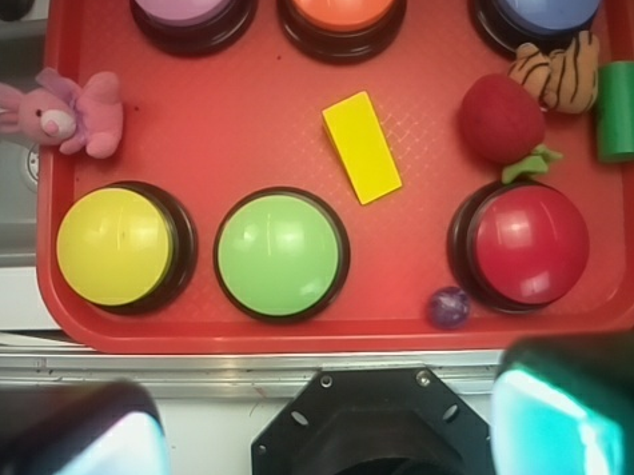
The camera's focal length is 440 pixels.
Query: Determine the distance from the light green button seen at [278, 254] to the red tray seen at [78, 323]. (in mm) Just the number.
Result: 143
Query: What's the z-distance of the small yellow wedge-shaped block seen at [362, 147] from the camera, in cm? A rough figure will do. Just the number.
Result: 28
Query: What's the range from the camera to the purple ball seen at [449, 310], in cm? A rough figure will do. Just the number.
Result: 27
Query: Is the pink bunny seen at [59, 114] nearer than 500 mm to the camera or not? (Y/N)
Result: Y.
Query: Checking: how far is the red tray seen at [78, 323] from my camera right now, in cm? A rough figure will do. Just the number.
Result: 28
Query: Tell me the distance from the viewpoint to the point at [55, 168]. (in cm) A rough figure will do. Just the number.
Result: 29
